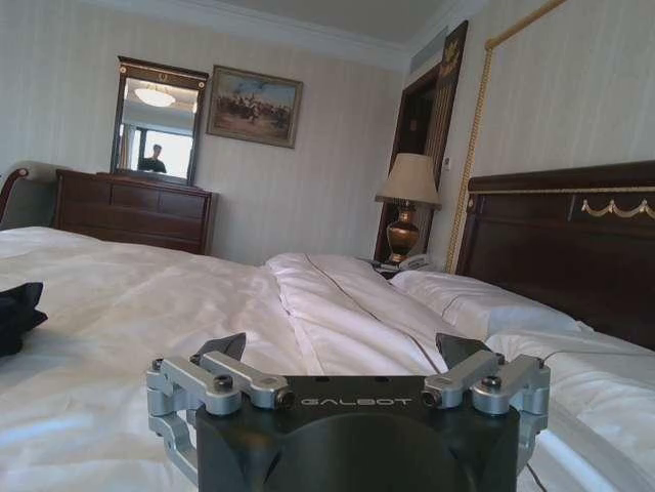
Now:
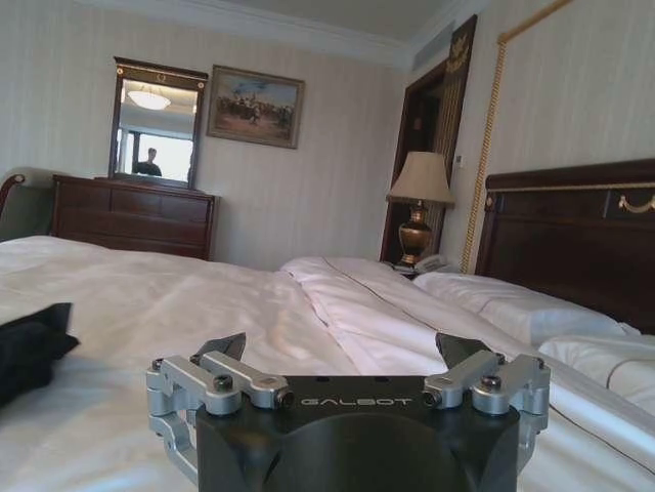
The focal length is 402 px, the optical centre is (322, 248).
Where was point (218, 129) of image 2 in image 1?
[217, 128]
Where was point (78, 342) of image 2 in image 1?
[46, 318]
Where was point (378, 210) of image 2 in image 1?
[371, 210]
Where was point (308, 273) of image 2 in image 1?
[284, 267]
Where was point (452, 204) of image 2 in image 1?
[439, 205]
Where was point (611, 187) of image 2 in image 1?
[576, 191]
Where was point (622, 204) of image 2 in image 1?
[584, 208]
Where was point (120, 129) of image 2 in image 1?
[124, 126]
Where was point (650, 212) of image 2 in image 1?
[607, 216]
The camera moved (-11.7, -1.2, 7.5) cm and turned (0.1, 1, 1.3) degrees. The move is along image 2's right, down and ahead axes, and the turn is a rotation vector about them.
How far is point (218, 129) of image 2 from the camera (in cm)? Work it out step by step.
Match in image 1: (217, 128)
Lens distortion: small
With the camera's turn undone = (217, 128) rotated by (-0.1, -1, -1.3) degrees = (207, 131)
Shift in x = 207 - 218 = -11 px
Pixels from centre = 207 - 322 = -115 px
Depth = (focal length * move right - pixels from centre * move ahead) / shift = (402 * (-11.7) - (-115) * 7.5) / (-11) = (-4703.4 - (-862.5)) / (-11) = -3840.9 / (-11) = 349.2 cm
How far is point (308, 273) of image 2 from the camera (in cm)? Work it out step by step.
Match in image 1: (284, 267)
Lens distortion: small
With the camera's turn undone = (284, 267) rotated by (-0.1, -1, -1.3) degrees = (277, 269)
Shift in x = 277 - 308 = -31 px
Pixels from centre = 277 - 322 = -45 px
Depth = (focal length * move right - pixels from centre * move ahead) / shift = (402 * (-11.7) - (-45) * 7.5) / (-31) = (-4703.4 - (-337.5)) / (-31) = -4365.9 / (-31) = 140.8 cm
